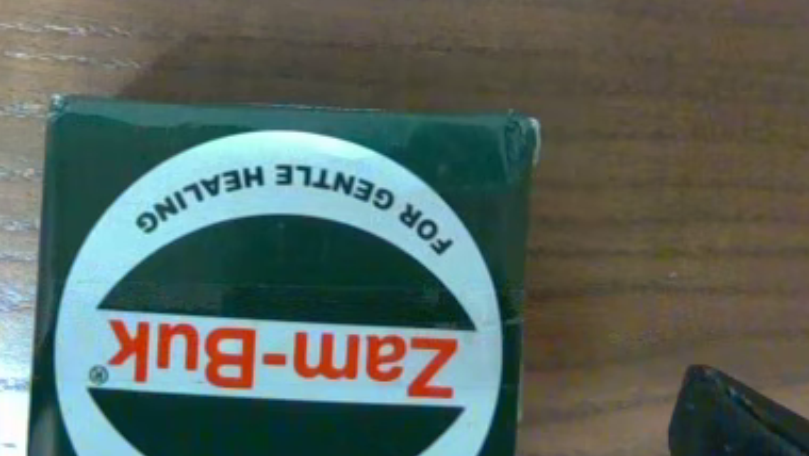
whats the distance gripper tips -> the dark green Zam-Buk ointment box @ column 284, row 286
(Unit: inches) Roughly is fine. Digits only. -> 1
